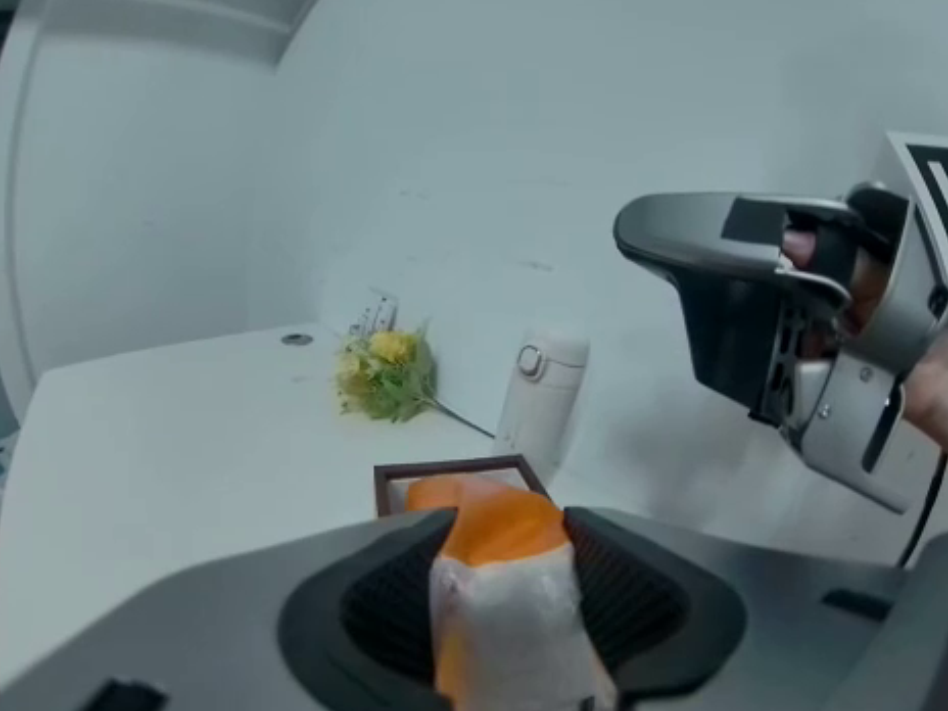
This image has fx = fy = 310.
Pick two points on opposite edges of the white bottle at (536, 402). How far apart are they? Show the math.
Real size ~ 5.7 cm
Edges: (508, 394), (570, 412)
Size in pixels = sqrt((570 - 508)**2 + (412 - 394)**2) = 65 px
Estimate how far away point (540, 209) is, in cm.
34.9
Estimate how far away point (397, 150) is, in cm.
44.7
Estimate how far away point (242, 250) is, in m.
0.906
